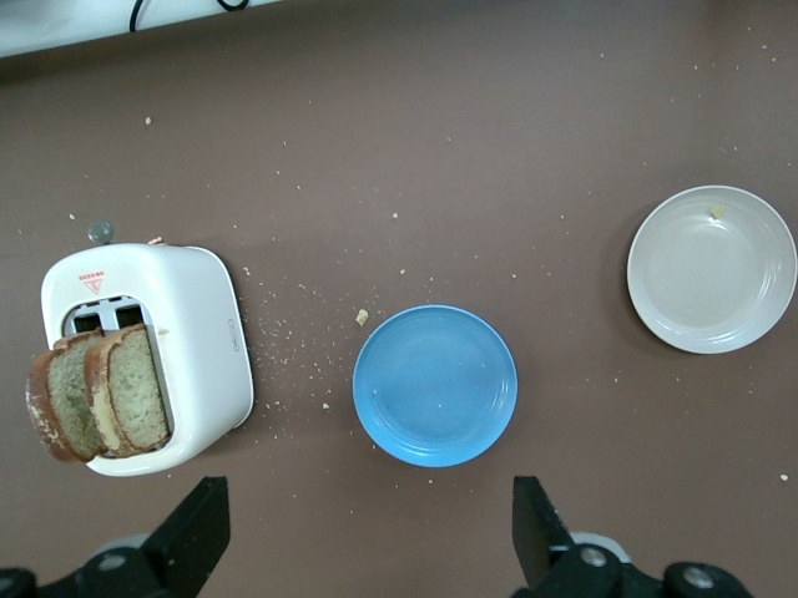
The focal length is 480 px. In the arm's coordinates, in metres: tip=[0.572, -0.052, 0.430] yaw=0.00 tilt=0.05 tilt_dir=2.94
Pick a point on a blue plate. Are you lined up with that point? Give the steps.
Blue plate: pixel (433, 380)
Going straight down, the gripper lands at: (411, 327)
Error right in the image ≈ 0.025 m
Error up in the image ≈ -0.066 m
Image right, in the arm's axes = (cos(yaw), sin(yaw)) = (cos(0.00), sin(0.00)) = (1.000, 0.000)
Image up, in the arm's axes = (-sin(yaw), cos(yaw)) = (0.000, 1.000)
Move = error right × image right + error up × image up = 0.025 × (1.000, 0.000) + (-0.066) × (0.000, 1.000) = (0.025, -0.066) m
New position = tip + move = (0.572, -0.052) + (0.025, -0.066) = (0.597, -0.118) m
Length of the move = √(0.025² + (-0.066)²) = 0.071 m
Lined up (within 0.02 m)? 0.071 ≥ 0.02, so no
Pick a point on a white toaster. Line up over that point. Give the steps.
White toaster: pixel (176, 289)
Going straight down, the gripper lands at: (411, 327)
Error right in the image ≈ -0.220 m
Error up in the image ≈ 0.058 m
Image right, in the arm's axes = (cos(yaw), sin(yaw)) = (cos(0.00), sin(0.00)) = (1.000, 0.000)
Image up, in the arm's axes = (-sin(yaw), cos(yaw)) = (0.000, 1.000)
Move = error right × image right + error up × image up = -0.220 × (1.000, 0.000) + 0.058 × (0.000, 1.000) = (-0.220, 0.058) m
New position = tip + move = (0.572, -0.052) + (-0.220, 0.058) = (0.352, 0.006) m
Length of the move = √((-0.220)² + 0.058²) = 0.228 m
Lined up to begin with (within 0.02 m)? 0.228 ≥ 0.02, so no
